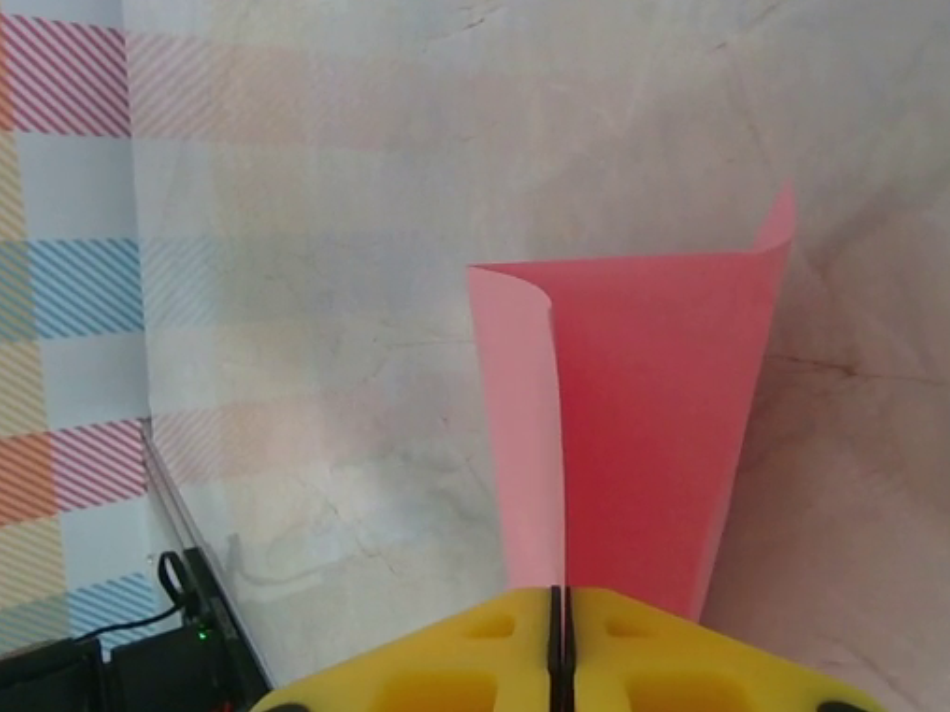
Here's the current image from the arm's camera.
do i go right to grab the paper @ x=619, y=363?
Yes.
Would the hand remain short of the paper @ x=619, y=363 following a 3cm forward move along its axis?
Yes.
